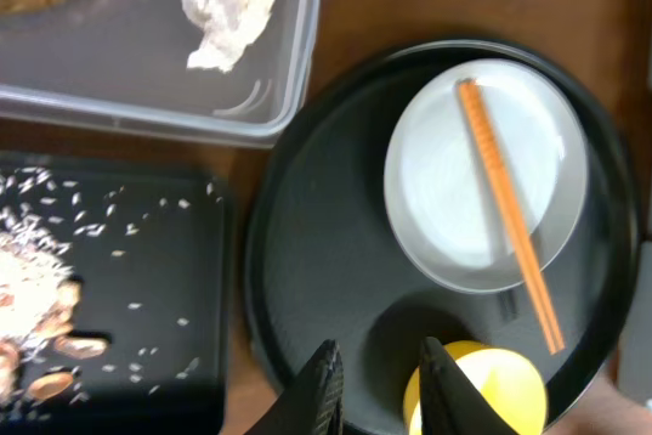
how far forward must the claw go to be level with the small black tray at pixel [336, 286]
19 centimetres
Check whether the small black tray at pixel [336, 286] lies right of the TCP.
No
